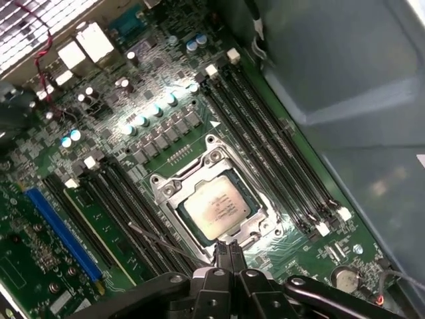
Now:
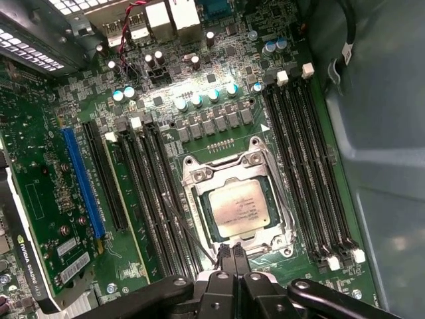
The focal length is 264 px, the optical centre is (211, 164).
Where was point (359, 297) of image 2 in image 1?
[361, 251]
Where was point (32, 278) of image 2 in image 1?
out of view
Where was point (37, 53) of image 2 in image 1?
out of view
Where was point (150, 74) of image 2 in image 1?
[88, 112]
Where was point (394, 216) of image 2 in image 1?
[358, 167]
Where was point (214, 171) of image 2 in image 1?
[181, 181]
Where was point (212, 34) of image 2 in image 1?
[132, 53]
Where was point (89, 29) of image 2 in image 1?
[14, 91]
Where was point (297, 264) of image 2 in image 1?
[291, 240]
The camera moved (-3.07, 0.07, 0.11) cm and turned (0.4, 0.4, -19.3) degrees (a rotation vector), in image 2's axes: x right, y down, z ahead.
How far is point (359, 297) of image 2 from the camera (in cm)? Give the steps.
Match in image 1: (361, 251)
Lens distortion: small
Corrected for the turn = (361, 251) rotated by (-0.4, -0.4, 19.3) degrees = (322, 297)
Parallax in x = 322 − 359 = -37 px
Pixels from centre = 322 − 211 = 111 px
Depth = (focal length × move right − pixels from centre × move ahead) / parallax = (264 × (-3.07) − 111 × 0.11) / (-37) = (-810.48 − 12.21) / (-37) = -822.69 / (-37) = 22.2 cm
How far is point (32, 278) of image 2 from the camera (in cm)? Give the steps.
Match in image 1: out of view, so can't triangulate
Depth ≈ 14.7 cm
